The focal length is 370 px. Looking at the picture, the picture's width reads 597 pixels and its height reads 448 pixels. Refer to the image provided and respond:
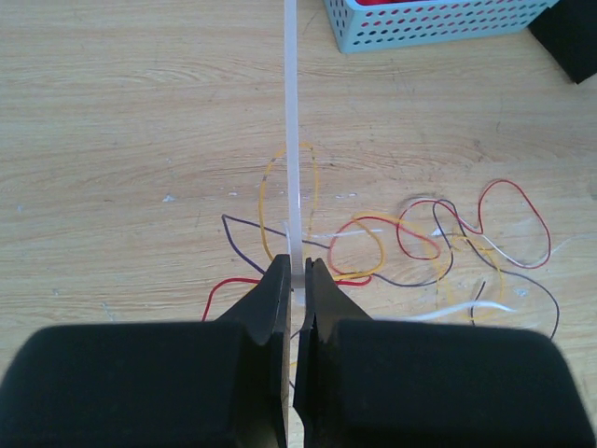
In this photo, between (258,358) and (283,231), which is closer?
(258,358)

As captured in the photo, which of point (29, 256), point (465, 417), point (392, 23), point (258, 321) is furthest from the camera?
point (392, 23)

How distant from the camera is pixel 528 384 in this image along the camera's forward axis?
0.101ft

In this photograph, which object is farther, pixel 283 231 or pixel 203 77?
pixel 203 77

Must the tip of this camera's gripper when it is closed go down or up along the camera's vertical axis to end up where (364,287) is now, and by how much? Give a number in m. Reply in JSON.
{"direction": "down", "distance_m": 0.048}

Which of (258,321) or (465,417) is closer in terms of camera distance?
(465,417)

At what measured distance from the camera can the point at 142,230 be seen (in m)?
0.369

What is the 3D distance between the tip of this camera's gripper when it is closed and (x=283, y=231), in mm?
240

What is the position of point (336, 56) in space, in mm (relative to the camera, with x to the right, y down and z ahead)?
(46, -209, 451)

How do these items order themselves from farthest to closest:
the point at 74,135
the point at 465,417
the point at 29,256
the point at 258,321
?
the point at 74,135
the point at 29,256
the point at 258,321
the point at 465,417

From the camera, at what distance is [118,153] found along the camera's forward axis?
0.384 m

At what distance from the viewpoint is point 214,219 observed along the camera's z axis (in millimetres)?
382

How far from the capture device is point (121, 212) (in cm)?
37.1

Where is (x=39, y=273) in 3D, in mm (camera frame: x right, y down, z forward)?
(-249, 47, 346)

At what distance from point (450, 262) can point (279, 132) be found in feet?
0.794

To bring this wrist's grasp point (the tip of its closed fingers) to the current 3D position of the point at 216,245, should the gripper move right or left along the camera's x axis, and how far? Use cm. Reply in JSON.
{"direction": "left", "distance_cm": 7.8}

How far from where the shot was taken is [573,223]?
0.440 m

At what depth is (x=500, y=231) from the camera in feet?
1.393

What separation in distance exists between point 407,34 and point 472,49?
0.110m

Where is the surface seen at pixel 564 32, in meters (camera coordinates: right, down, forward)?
(0.350, -0.254, 0.477)

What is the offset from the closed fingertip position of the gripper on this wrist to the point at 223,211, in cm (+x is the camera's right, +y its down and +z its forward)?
(-7.3, -3.2, 23.6)

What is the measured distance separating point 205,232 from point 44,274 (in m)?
0.156

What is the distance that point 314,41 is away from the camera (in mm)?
453

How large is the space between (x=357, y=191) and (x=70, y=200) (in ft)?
0.989

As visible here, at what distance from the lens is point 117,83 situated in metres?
0.403

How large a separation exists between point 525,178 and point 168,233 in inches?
16.74

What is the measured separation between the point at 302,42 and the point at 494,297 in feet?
1.235
